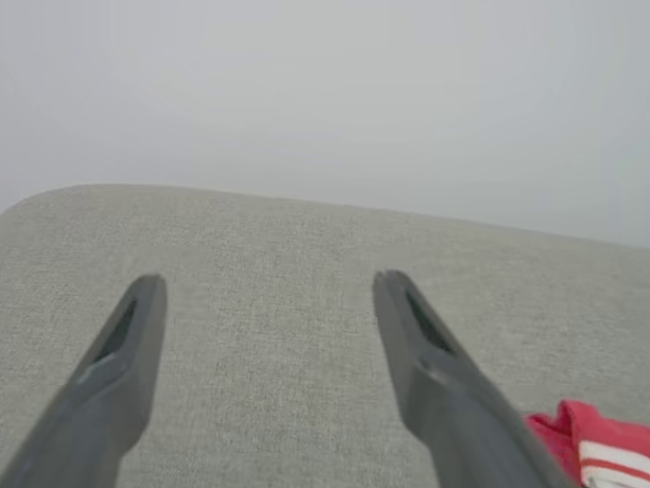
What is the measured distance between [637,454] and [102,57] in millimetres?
518

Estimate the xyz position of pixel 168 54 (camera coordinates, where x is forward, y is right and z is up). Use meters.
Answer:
(0.492, -0.155, 0.187)

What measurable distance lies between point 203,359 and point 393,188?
0.345 meters

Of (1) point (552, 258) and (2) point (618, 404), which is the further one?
(1) point (552, 258)

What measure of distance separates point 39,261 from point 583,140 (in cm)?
51.5

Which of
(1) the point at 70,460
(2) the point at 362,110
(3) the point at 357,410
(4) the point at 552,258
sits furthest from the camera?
(2) the point at 362,110

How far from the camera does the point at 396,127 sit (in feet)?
1.759

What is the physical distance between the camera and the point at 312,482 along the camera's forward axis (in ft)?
0.787

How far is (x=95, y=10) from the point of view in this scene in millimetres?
465

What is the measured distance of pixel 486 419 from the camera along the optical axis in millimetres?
72

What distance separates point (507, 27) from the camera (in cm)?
47.7

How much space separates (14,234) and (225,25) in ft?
0.866

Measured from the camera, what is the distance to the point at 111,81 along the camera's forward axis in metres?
0.511

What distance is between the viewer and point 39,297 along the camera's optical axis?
1.055 feet

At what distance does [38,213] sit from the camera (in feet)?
1.320

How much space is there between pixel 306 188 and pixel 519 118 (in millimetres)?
225

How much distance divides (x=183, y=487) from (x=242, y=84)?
386 mm

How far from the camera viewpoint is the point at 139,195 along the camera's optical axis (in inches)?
16.96

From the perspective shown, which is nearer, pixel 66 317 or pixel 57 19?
pixel 66 317

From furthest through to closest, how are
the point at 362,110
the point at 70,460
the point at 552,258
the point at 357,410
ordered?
the point at 362,110 > the point at 552,258 > the point at 357,410 > the point at 70,460

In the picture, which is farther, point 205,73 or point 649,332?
point 205,73

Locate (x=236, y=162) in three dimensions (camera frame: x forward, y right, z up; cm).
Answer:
(56.3, -9.8, 8.9)

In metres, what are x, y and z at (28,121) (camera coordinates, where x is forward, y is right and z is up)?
(0.541, -0.329, 0.135)
